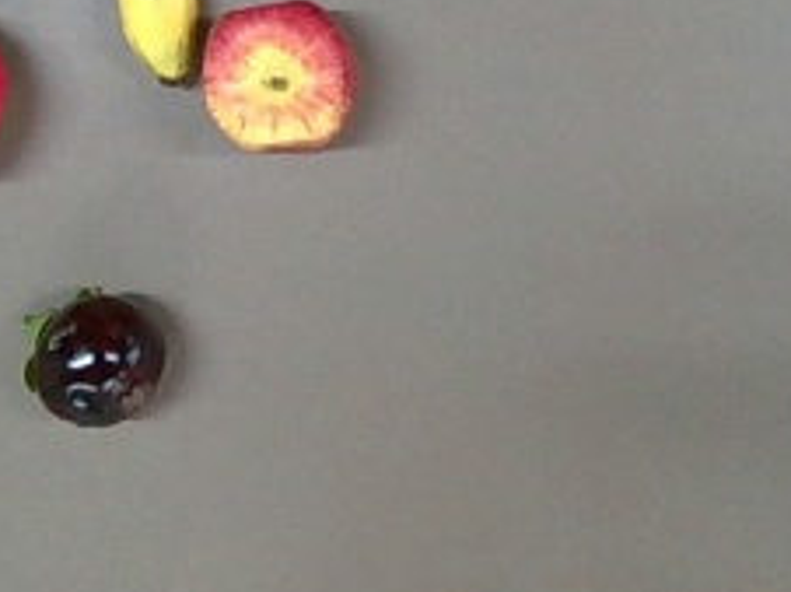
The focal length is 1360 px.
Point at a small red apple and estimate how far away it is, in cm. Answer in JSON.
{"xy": [281, 61], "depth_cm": 57.7}
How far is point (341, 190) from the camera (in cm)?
65.0
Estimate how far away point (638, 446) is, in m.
0.660
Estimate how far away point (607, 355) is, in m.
0.656
